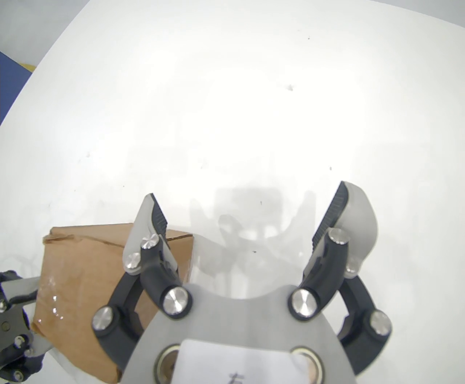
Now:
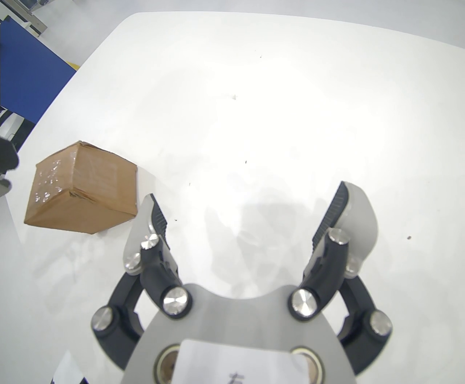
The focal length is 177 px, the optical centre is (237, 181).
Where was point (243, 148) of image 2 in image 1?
[323, 151]
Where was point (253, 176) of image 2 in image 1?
hidden
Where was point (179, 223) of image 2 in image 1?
[261, 255]
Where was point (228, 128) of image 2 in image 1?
[295, 127]
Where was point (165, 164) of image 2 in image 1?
[217, 179]
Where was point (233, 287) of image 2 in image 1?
hidden
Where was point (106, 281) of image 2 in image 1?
hidden
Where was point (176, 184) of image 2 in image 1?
[242, 205]
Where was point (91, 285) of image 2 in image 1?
hidden
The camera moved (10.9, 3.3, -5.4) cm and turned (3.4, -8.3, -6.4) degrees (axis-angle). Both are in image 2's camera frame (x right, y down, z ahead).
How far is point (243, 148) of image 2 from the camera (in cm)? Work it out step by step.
Match in image 1: (323, 151)
Lens distortion: small
With the camera's turn undone = (323, 151) rotated by (-3.4, 8.3, 6.4) degrees = (359, 172)
Disparity in x = 359 - 243 = 116 px
Pixels from centre = 359 - 237 = 122 px
Depth = (focal length · move right - pixels from centre · move ahead) / disparity = (177 · 10.9 - 122 · (-5.4)) / 116 = (1929.3 - (-658.8)) / 116 = 2588.1 / 116 = 22.3 cm
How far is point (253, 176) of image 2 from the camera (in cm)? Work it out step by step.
Match in image 1: hidden, so can't triangulate
Depth ≈ 20.6 cm
